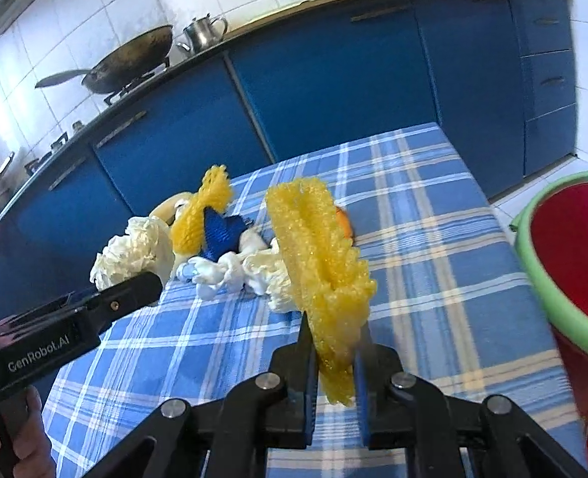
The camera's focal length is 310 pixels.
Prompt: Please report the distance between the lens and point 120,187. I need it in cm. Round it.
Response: about 68 cm

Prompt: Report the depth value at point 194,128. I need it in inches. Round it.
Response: about 26 in

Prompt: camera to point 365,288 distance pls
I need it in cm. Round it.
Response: about 9 cm

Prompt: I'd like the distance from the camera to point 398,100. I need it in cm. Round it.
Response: about 70 cm

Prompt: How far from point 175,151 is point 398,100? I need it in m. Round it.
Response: about 0.56 m

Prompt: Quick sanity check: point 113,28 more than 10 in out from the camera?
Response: yes

